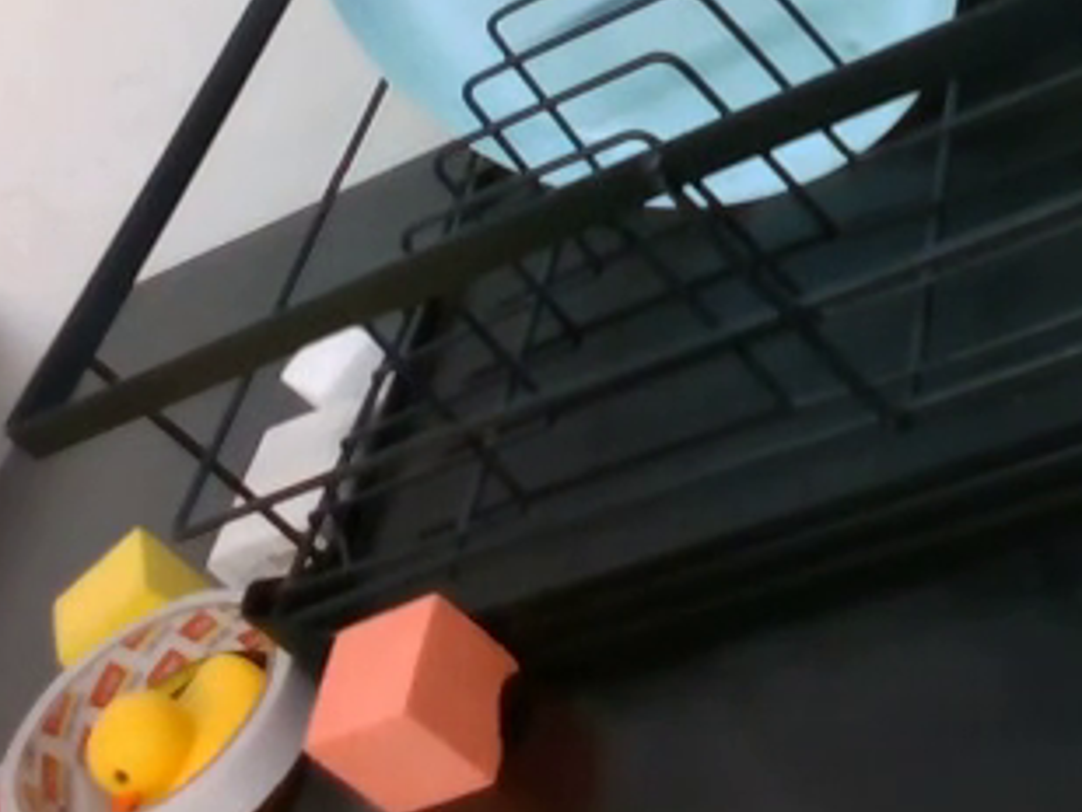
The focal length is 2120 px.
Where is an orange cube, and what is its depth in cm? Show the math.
Position in the image: (414, 673)
Endpoints: (386, 809), (446, 600)
Apparent size = √((446 - 386)² + (809 - 600)²) = 217 px
Real size ≈ 5.6 cm
Distance from the camera = focal length · real size / apparent size = 2120 · 5.6 / 217 = 54.7 cm
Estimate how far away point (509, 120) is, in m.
0.623
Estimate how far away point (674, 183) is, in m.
0.458
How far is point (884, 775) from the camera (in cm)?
47.8
